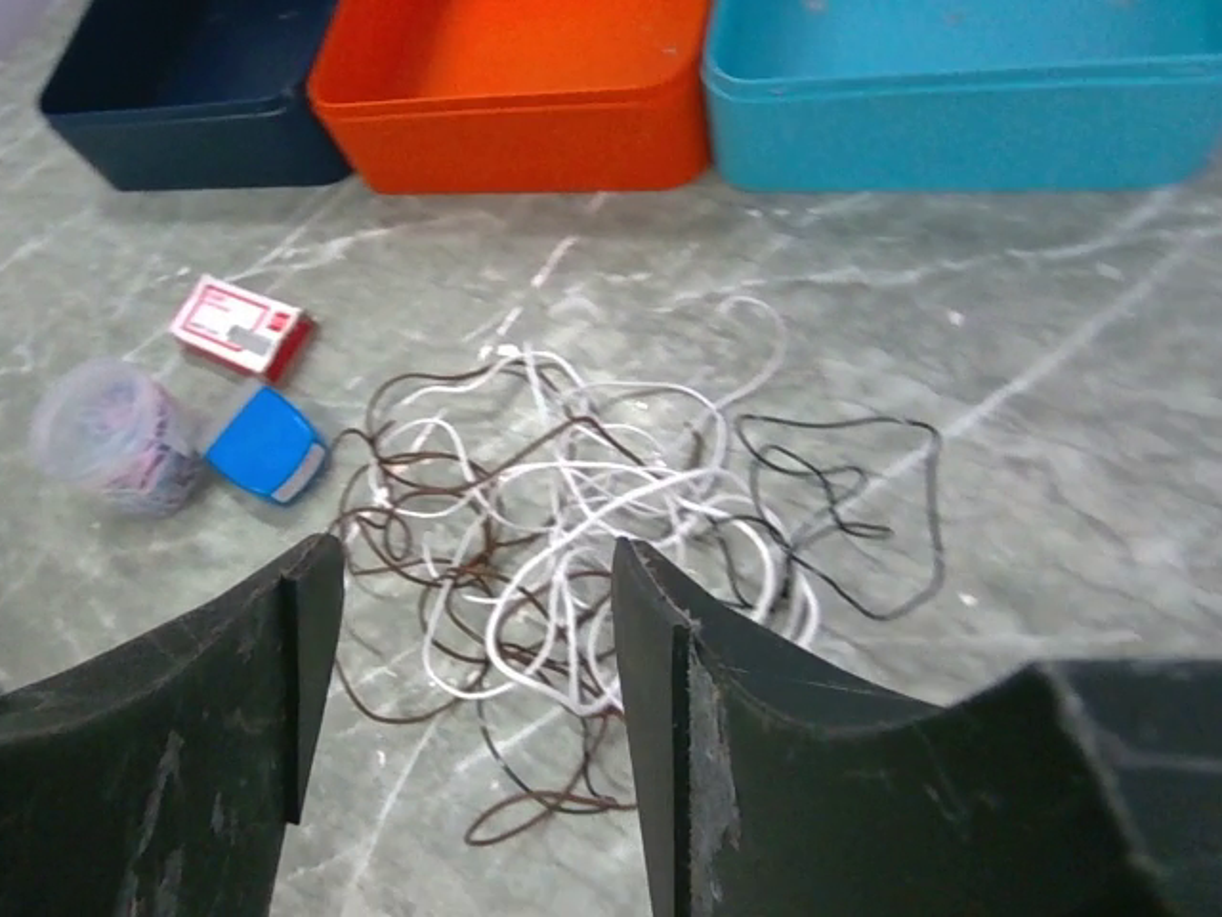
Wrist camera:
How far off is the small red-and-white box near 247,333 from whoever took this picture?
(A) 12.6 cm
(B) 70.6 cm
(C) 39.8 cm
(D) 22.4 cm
(C) 39.8 cm
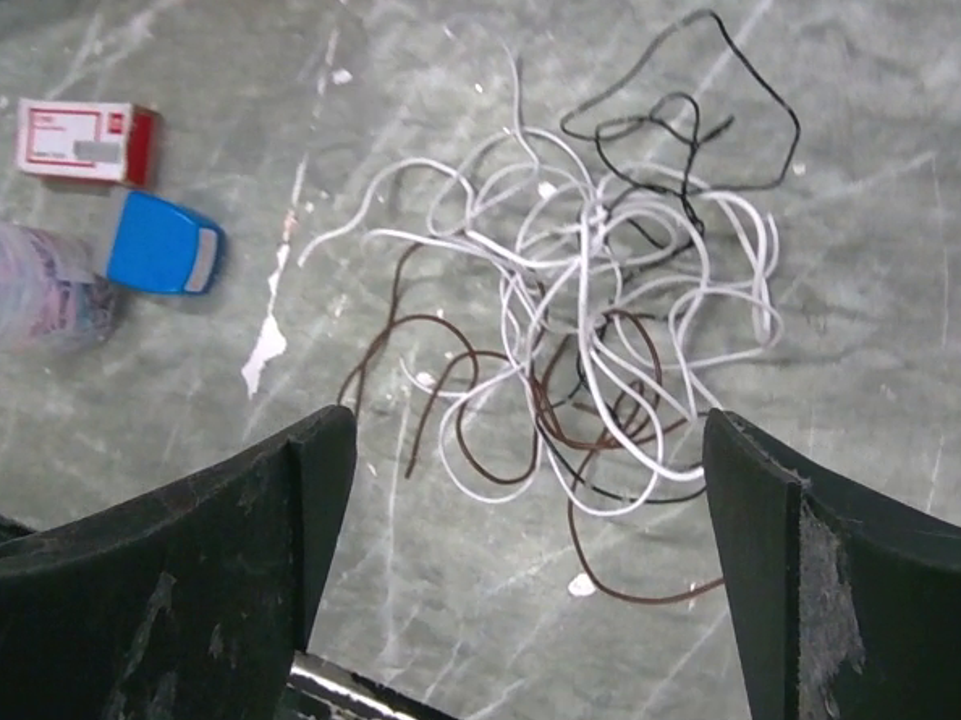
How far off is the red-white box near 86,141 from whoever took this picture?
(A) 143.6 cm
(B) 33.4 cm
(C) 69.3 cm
(B) 33.4 cm
